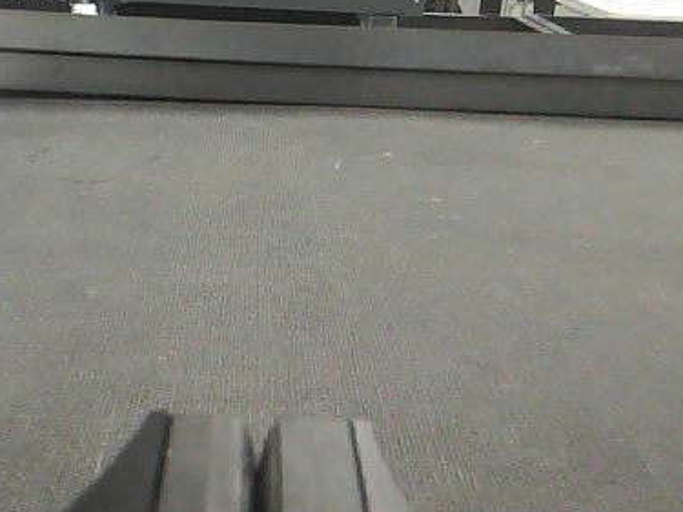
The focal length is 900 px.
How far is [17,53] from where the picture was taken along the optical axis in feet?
2.96

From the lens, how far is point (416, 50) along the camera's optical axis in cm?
94.0

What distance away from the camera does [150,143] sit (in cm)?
78.6

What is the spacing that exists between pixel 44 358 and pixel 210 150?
387mm

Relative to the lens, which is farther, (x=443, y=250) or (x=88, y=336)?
(x=443, y=250)

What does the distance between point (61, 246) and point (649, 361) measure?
1.134 ft

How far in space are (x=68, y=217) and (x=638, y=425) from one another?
383 mm

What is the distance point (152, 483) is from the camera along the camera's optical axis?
0.308 ft

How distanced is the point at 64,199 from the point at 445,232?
10.74 inches

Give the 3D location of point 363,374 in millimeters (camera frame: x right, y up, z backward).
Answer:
(10, -57, -432)

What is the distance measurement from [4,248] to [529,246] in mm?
340

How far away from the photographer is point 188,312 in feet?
1.58

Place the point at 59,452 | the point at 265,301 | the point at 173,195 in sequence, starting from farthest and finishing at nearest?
the point at 173,195
the point at 265,301
the point at 59,452

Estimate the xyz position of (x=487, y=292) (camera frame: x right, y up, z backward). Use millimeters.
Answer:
(84, -21, -536)

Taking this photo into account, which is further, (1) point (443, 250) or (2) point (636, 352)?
(1) point (443, 250)

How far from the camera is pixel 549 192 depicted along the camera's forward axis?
0.73 m

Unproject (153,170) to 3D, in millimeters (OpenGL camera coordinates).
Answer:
(-151, 70, -718)

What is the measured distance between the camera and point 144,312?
0.48 meters

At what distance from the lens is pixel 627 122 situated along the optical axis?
0.97m

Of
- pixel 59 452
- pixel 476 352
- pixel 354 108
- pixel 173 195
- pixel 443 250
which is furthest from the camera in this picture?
pixel 354 108

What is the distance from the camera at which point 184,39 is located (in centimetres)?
90.7

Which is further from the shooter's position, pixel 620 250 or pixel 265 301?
pixel 620 250

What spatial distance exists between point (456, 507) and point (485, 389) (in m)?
0.10
